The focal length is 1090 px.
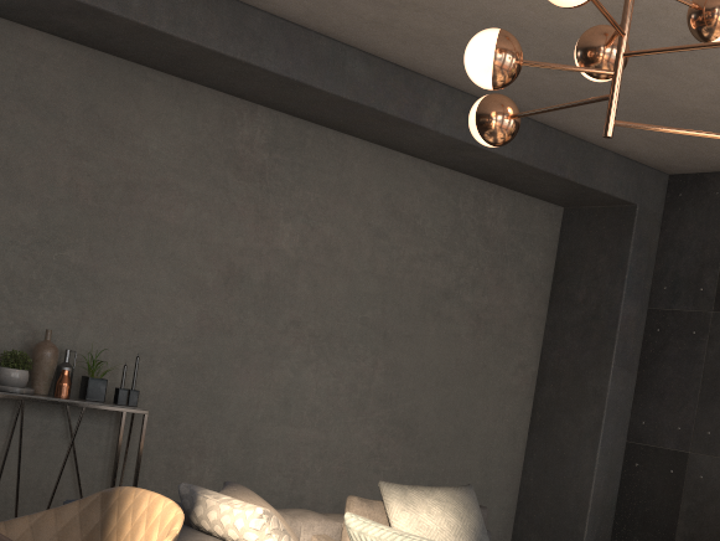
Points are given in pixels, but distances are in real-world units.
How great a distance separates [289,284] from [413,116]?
1.34 metres

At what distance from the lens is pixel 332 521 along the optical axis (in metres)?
4.45

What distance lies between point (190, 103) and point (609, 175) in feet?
9.90

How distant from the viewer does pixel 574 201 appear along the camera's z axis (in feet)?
27.5

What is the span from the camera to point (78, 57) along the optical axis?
634 cm

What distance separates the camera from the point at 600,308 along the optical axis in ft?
26.8

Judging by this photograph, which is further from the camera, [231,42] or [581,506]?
[581,506]

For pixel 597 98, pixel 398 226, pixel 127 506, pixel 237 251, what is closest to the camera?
pixel 127 506

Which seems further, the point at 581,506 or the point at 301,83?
the point at 581,506

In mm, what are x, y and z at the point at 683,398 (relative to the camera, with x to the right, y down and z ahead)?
(2338, 916, 7751)

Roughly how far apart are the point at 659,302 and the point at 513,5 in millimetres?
3412

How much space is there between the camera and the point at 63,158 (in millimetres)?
6287

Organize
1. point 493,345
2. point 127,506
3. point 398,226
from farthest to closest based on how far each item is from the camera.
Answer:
point 493,345 > point 398,226 > point 127,506

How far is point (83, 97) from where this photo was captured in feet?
20.9

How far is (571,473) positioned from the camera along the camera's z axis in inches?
317

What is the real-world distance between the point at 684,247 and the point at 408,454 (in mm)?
2543

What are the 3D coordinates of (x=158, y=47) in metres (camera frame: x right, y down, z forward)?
(-1.07, -1.17, 6.14)

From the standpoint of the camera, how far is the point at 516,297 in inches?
330

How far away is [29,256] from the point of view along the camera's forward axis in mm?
6171

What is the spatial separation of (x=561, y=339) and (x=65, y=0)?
4.49 m

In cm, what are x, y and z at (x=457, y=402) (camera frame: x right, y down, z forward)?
(73, 98, 806)

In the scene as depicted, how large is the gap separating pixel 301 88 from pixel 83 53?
3.96ft

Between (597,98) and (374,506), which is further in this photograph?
(374,506)
